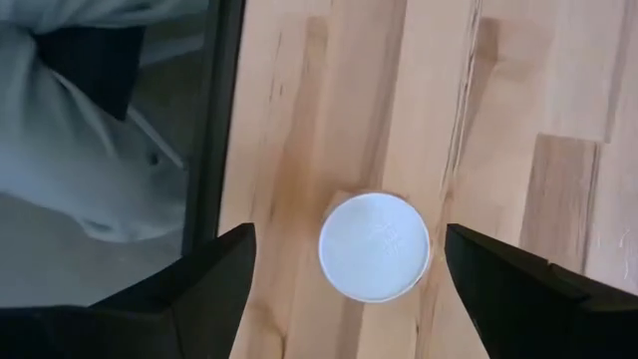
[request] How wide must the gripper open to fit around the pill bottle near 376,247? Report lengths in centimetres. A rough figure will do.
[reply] Maybe 4 centimetres.
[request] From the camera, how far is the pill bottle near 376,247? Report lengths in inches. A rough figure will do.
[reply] It's 5 inches away.
